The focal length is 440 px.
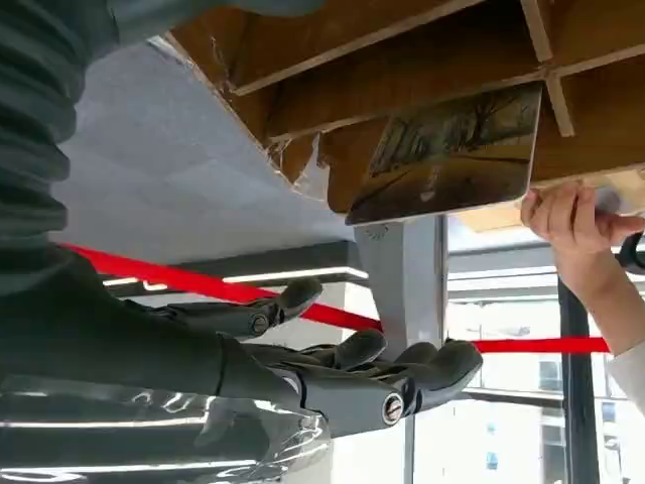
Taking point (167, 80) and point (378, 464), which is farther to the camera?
point (378, 464)

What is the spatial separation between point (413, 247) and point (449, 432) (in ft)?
10.00

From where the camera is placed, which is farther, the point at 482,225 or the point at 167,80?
the point at 167,80

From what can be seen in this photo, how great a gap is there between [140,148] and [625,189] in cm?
229.2

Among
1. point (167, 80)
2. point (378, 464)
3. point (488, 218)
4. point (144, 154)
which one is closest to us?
point (488, 218)

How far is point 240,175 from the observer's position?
8.304 ft

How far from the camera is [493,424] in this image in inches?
139.88

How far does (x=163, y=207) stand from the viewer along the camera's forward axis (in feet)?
10.28

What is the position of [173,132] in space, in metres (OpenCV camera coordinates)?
(-0.700, -0.520, 2.140)

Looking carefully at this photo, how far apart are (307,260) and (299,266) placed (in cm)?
10.4

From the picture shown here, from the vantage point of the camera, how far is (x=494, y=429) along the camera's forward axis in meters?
3.54

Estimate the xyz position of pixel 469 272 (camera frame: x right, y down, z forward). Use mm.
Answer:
(1261, 264, 3648)

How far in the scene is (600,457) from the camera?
298.1cm

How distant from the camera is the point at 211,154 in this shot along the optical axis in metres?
2.33

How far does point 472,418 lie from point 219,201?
277.7 centimetres

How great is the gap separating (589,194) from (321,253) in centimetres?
328.9

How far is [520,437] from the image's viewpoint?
3.39 m

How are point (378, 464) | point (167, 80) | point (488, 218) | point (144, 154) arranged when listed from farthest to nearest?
point (378, 464) → point (144, 154) → point (167, 80) → point (488, 218)

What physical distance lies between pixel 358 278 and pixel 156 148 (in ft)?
6.12

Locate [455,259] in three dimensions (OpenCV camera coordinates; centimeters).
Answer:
(116.6, 15.4, 374.3)

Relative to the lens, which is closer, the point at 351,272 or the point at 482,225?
the point at 482,225

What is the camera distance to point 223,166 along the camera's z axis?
2.44 metres

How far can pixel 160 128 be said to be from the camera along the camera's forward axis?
2112 millimetres
